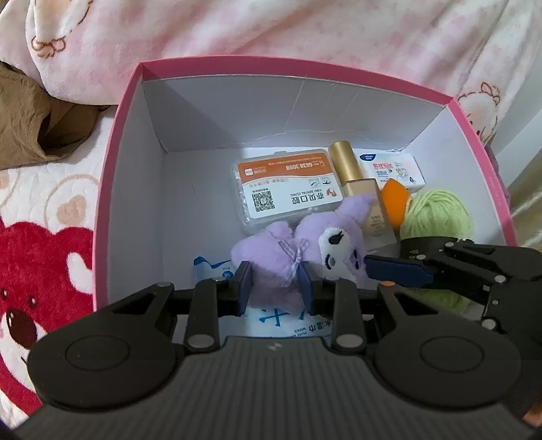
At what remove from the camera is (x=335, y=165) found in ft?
0.77

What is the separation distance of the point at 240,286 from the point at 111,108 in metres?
0.26

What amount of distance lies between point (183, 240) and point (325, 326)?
132 mm

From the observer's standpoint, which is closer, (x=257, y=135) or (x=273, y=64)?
(x=273, y=64)

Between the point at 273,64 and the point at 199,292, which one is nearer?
the point at 199,292

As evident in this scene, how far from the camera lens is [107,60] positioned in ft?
0.49

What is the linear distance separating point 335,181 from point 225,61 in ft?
0.42

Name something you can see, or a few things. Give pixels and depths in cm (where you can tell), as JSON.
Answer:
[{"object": "purple plush toy", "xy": [271, 257], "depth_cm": 15.0}, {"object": "pink blanket", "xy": [305, 27], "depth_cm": 17.4}, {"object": "blue-and-white wipes packet", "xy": [213, 270]}, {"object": "pink box", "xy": [305, 68], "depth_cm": 15.9}]

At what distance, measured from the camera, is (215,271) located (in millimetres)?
183

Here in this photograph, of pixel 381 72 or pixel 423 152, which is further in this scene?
pixel 423 152

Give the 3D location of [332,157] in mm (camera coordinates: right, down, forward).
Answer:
(58, -50, 237)

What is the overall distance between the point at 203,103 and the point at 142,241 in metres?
0.11

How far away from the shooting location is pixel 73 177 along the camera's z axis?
192mm

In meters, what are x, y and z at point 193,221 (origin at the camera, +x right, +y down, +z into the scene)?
(-0.065, 0.010, 0.204)

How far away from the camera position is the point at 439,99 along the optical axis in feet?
0.63

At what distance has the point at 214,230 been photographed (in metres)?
0.20

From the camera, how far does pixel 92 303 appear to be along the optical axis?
0.526 ft

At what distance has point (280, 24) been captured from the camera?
6.68 inches
